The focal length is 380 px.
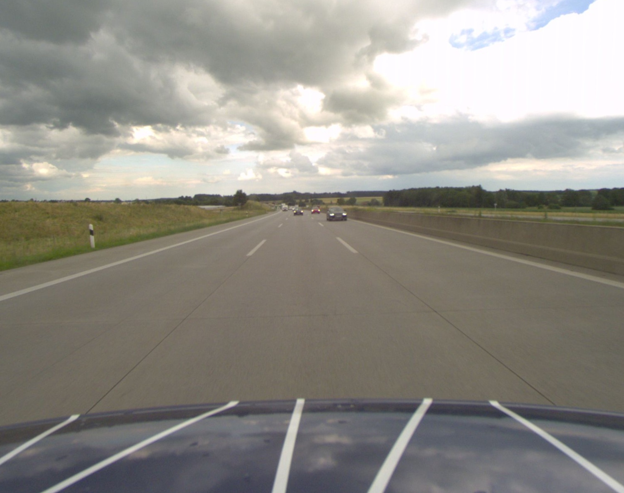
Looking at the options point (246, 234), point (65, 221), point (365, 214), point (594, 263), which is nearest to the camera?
point (594, 263)

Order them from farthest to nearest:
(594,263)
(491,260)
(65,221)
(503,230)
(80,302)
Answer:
(65,221) → (503,230) → (491,260) → (594,263) → (80,302)

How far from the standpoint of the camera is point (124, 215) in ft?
199

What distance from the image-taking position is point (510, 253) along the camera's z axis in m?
11.3

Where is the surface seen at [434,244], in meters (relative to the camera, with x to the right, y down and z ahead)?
(4.75, -0.13, 14.89)

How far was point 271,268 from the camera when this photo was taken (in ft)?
34.0

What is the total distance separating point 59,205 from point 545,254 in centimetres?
5624

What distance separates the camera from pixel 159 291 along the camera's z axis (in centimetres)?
786

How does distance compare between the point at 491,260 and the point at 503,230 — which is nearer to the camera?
the point at 491,260

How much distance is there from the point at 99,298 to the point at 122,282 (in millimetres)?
1612

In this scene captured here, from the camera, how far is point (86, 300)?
23.7 feet

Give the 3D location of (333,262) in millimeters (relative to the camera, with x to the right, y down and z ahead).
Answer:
(583, 430, 10900)

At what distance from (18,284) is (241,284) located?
5.65 metres

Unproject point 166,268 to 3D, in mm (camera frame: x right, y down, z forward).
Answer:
(-4196, 606, 10809)

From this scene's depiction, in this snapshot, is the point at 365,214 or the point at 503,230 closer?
the point at 503,230

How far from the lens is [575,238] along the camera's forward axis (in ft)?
28.8

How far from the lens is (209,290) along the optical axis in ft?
25.6

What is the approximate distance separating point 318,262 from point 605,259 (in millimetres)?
6554

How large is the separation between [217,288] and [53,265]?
770 cm

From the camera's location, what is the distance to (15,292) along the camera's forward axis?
819cm

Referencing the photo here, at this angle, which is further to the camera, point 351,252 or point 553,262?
point 351,252

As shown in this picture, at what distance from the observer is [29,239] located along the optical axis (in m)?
29.1

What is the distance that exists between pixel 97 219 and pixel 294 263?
50604 mm
